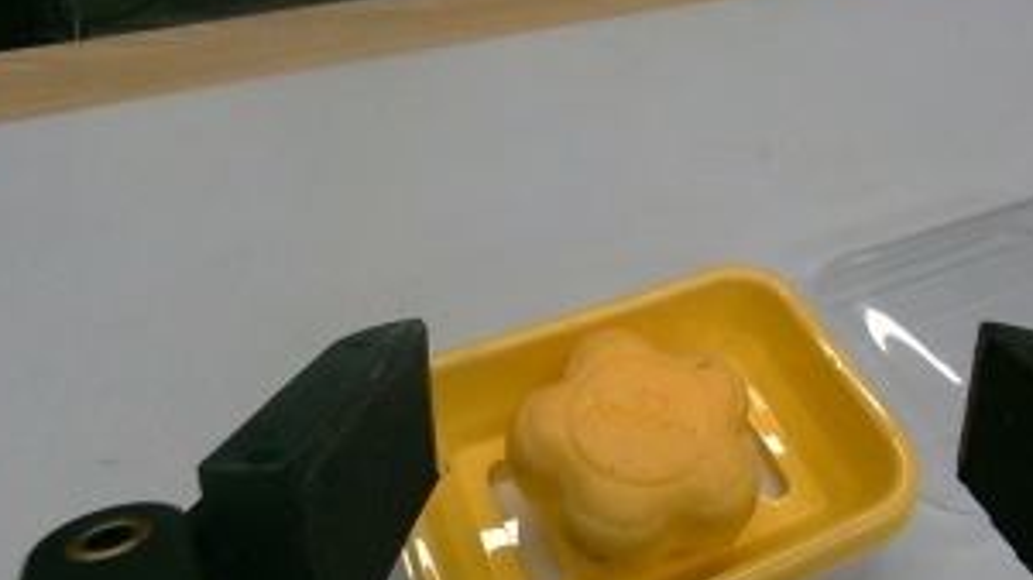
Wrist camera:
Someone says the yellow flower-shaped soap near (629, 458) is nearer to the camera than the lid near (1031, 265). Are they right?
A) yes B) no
A
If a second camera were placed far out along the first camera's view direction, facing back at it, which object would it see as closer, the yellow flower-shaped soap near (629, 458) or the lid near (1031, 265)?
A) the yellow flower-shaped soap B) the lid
B
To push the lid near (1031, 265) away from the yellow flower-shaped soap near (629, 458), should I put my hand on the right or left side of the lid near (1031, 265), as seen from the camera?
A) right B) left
B
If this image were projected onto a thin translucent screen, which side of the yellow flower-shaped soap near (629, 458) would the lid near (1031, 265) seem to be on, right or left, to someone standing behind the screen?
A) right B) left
B
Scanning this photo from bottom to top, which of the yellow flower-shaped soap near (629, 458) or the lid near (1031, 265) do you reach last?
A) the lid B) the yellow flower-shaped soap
A
